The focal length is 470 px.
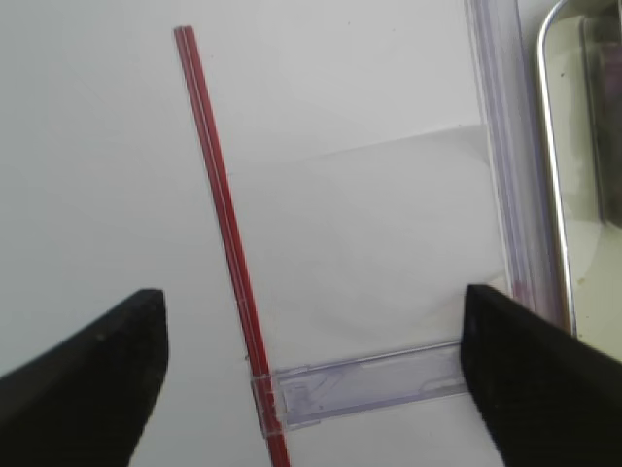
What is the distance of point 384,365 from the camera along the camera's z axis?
0.982 ft

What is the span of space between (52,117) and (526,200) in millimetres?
279

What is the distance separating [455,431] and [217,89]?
0.258 meters

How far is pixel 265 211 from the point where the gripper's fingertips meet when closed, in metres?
0.168

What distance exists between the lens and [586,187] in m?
0.280

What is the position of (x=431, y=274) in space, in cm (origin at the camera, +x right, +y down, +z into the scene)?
(7.3, 3.9, 29.0)

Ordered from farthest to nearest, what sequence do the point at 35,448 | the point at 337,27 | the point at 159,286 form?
the point at 159,286, the point at 337,27, the point at 35,448

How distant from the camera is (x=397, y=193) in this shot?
0.282 meters

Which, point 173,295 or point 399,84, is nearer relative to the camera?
point 399,84

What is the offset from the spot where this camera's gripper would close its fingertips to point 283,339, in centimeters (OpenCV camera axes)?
(-1.9, 5.2, 17.6)

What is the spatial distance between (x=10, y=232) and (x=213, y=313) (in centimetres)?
12.9

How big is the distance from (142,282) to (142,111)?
4.03 inches

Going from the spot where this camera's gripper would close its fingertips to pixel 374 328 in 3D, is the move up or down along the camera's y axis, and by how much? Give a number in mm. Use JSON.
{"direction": "down", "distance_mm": 45}

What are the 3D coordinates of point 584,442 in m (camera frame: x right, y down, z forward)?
(0.041, 0.034, 0.071)

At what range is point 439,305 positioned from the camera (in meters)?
0.293

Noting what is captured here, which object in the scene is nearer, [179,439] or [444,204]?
[444,204]

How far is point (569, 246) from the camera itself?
0.286 metres

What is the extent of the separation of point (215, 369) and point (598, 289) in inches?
9.41

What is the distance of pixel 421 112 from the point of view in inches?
10.81

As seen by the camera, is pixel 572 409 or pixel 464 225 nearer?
pixel 572 409

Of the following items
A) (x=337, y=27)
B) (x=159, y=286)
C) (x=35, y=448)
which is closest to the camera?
(x=35, y=448)

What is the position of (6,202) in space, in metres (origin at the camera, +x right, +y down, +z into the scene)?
(-0.180, -0.005, 0.283)

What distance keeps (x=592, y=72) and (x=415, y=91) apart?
9.6 cm

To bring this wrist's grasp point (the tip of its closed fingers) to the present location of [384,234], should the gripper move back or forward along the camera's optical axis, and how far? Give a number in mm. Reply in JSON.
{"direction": "forward", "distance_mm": 165}

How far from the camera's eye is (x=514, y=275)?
0.289 metres

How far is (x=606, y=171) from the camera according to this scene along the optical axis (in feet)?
0.875

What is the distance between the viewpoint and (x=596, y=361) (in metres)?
0.081
